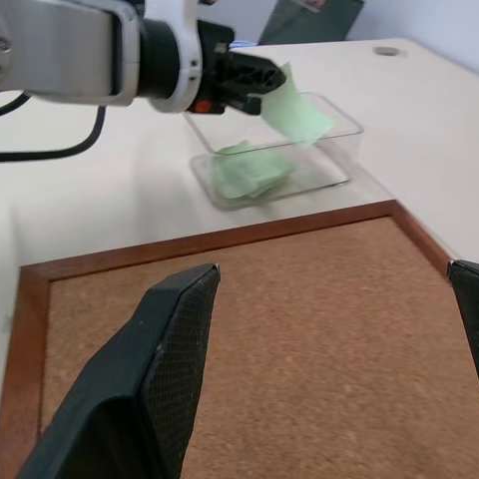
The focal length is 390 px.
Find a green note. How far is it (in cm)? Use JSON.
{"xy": [295, 109], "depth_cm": 32.9}
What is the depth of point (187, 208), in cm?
34.1
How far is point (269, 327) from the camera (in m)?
0.238
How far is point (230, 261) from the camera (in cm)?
27.9
